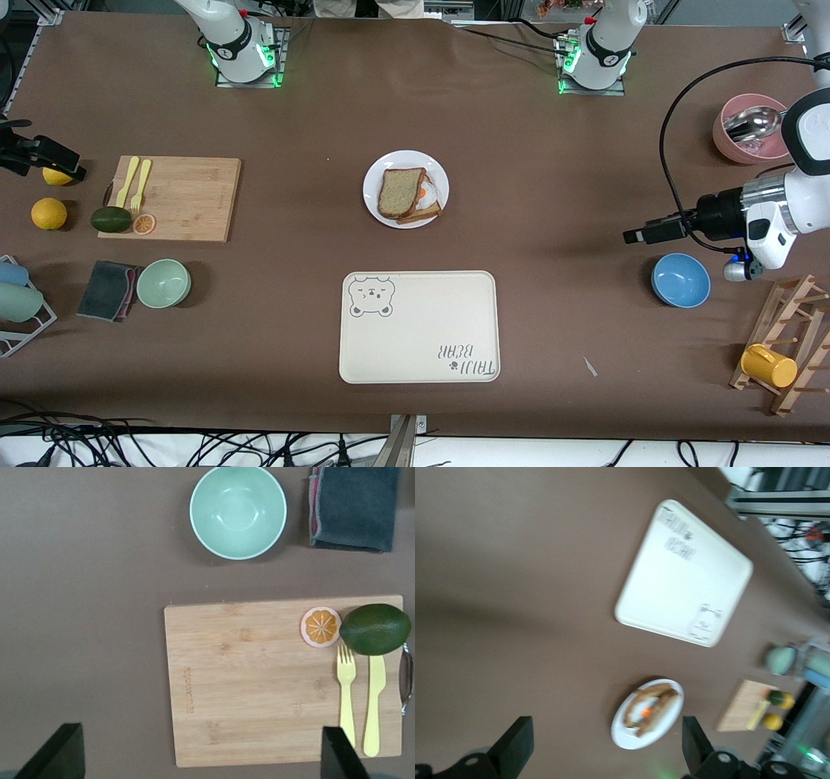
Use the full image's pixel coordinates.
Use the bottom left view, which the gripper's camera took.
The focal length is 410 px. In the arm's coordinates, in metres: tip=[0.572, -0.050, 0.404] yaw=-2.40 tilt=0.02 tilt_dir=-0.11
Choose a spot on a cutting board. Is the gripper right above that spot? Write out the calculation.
Cutting board: at (251, 687)
Where the gripper would land: (226, 602)
Error right in the image: about 0.035 m
Error up in the image: about -0.123 m
Image right, in the arm's axes = (cos(yaw), sin(yaw)) = (cos(-2.40), sin(-2.40)) = (-0.737, -0.675)
Image up, in the arm's axes = (-sin(yaw), cos(yaw)) = (0.675, -0.737)
Move = error right * image right + error up * image up = 0.035 * (-0.737, -0.675) + (-0.123) * (0.675, -0.737) = (-0.109, 0.067) m
Goal = tip + move = (0.572, -0.050) + (-0.109, 0.067) = (0.463, 0.017) m
Distance to move = sqrt((-0.109)^2 + 0.067^2) = 0.128 m
Lined up (within 0.02 m)? 0.128 >= 0.02, so no
